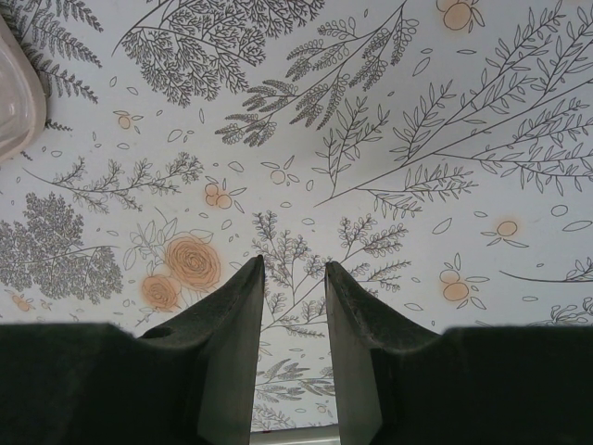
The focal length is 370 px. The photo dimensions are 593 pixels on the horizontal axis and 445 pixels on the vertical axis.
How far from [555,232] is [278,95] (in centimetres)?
14.6

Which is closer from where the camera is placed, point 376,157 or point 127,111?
point 376,157

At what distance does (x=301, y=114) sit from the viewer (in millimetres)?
178

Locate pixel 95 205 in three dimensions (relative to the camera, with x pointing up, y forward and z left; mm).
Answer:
(10, 235, 132)

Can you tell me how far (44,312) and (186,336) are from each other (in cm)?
29.6

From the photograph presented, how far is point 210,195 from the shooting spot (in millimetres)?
210

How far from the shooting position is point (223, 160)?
19.9cm

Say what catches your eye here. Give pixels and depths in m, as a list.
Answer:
- tray (14,102): 0.203 m

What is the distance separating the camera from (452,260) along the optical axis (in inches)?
7.40

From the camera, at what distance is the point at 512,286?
185 millimetres

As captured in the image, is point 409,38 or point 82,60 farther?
point 82,60

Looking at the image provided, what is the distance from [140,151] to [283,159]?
0.285ft

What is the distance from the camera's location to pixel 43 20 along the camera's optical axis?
19.4cm

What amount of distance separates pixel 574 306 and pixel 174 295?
234 millimetres

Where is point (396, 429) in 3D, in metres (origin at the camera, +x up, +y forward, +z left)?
(-0.032, 0.055, -0.015)

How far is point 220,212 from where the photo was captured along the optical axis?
0.213m

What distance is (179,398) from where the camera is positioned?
0.055m

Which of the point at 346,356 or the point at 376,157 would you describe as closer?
the point at 346,356
